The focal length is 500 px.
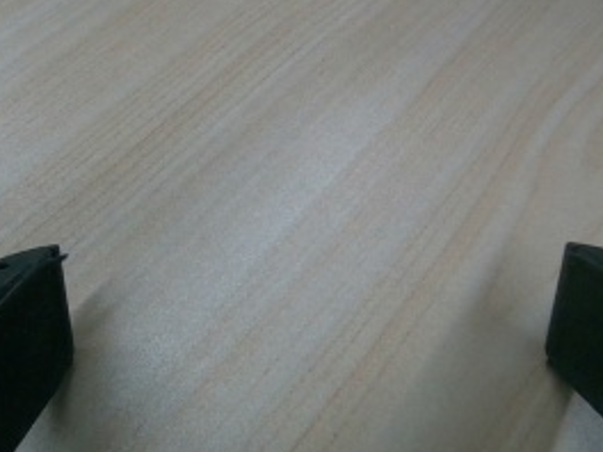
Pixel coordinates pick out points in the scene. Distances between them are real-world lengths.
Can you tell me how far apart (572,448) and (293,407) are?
0.051 metres

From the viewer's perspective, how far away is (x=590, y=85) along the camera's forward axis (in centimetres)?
13.9

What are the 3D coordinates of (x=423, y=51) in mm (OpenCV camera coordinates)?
(34, -49, 141)

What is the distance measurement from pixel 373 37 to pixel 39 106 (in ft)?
0.306

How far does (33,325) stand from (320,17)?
11.7 cm

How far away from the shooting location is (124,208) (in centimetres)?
11.0

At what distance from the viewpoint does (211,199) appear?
11.3 centimetres

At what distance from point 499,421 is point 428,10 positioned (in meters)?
0.115

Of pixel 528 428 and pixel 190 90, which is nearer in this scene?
pixel 528 428

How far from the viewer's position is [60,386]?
0.297 ft

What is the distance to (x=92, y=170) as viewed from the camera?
11.5cm

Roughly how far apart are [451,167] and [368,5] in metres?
0.061

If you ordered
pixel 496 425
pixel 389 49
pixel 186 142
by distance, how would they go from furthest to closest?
1. pixel 389 49
2. pixel 186 142
3. pixel 496 425

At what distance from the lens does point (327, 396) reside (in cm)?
9.4

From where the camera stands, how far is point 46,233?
0.106 m

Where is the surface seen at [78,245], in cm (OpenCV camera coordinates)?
(-4.9, 0.4, 10.5)

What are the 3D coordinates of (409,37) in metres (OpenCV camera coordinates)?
(0.031, -0.054, 0.144)

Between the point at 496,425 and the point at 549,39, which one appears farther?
the point at 549,39

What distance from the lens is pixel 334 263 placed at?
0.107m

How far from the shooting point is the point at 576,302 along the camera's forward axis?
0.080 m

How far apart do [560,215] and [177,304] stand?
0.089 m

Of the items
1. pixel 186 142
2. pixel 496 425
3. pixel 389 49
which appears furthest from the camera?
pixel 389 49

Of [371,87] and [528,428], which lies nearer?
[528,428]
